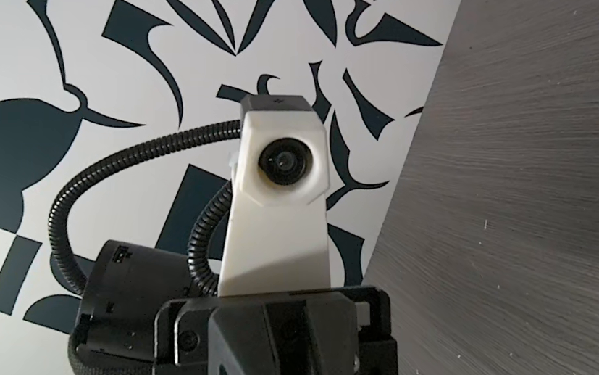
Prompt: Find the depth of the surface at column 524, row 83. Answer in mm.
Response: ~495 mm

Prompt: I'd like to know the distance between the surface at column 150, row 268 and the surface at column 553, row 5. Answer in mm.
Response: ~466 mm

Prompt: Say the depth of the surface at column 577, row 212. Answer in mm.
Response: ~371 mm

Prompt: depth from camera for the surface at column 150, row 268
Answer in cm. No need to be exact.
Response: ~28 cm

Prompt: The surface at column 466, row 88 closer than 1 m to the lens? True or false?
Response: true

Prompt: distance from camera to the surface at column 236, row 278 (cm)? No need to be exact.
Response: ~21 cm

